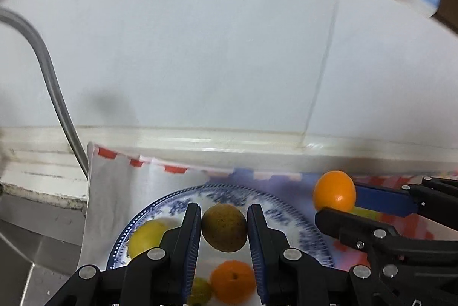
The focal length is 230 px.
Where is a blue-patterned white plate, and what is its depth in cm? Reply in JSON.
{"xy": [297, 235], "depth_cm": 22.4}
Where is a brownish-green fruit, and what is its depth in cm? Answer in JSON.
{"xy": [224, 227], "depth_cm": 12.3}
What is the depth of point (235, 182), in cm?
27.4
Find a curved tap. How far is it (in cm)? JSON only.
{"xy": [47, 74], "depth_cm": 11.5}
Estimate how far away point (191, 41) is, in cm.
19.6
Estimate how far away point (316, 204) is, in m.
0.146
